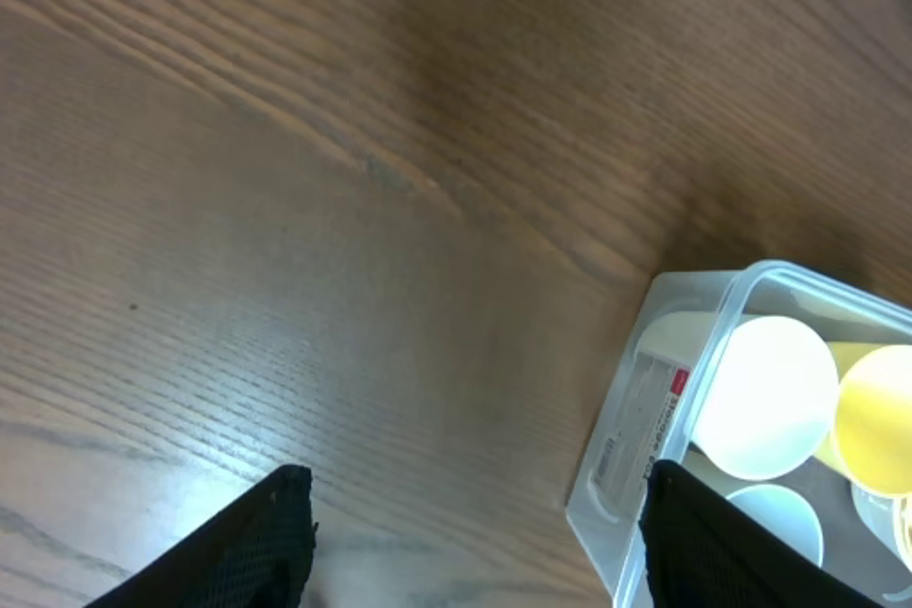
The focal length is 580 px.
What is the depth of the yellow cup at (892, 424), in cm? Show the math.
Actual size ≈ 7.6 cm
Endpoints: (883, 496), (903, 345)
Apparent size = √((903 - 883)² + (496 - 345)²) = 152 px
Depth = focal length × actual size / apparent size = 580 × 7.6 / 152 = 29.0 cm
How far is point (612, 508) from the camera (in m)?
0.297
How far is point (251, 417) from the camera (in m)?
0.311
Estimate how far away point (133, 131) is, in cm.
28.8
